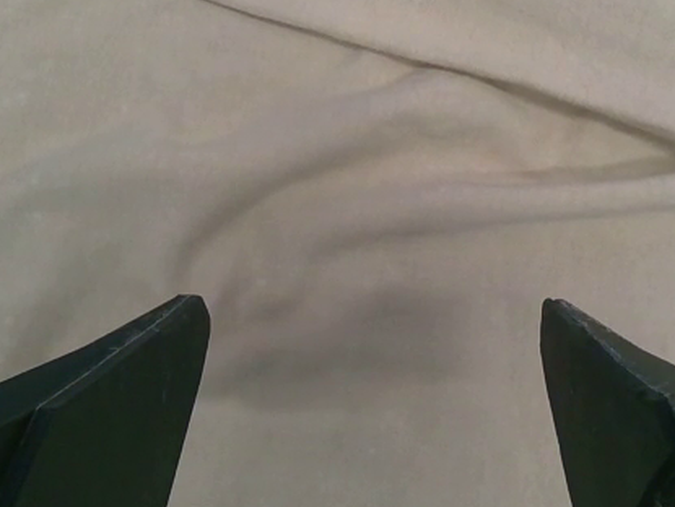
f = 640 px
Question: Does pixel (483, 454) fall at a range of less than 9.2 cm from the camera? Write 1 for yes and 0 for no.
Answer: 0

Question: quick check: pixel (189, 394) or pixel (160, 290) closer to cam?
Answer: pixel (189, 394)

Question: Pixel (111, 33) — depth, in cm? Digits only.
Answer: 19.3

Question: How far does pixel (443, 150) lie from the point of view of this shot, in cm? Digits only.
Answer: 19.6

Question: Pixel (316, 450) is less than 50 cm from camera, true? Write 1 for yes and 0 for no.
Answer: 1

